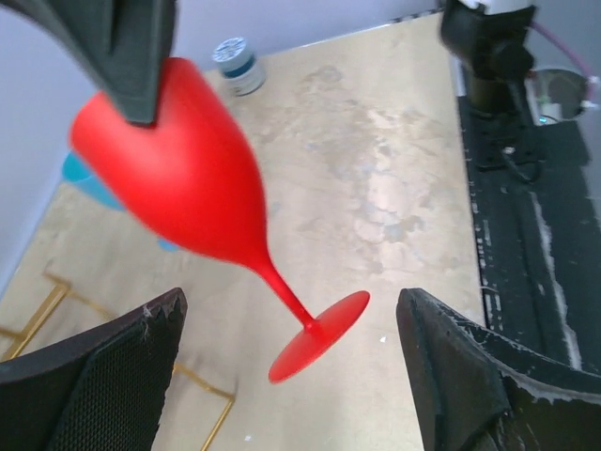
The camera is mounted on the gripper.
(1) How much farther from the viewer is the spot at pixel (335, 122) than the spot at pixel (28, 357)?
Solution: 0.50 m
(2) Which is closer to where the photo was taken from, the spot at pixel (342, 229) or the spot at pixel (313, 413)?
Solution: The spot at pixel (313, 413)
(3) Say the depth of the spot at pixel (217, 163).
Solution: 0.20 m
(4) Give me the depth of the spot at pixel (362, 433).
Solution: 0.36 m
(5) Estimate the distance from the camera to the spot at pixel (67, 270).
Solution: 0.63 m
